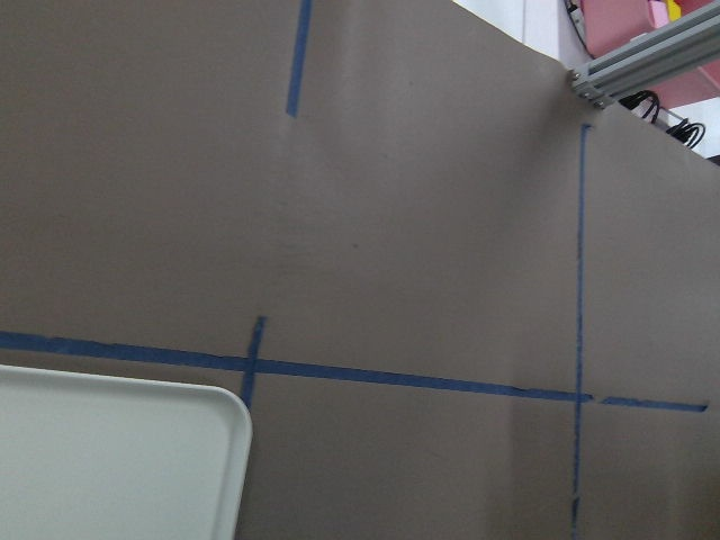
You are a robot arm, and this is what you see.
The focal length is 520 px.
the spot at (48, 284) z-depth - 0.326 meters
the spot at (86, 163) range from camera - 0.346 meters
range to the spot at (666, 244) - 0.755 meters
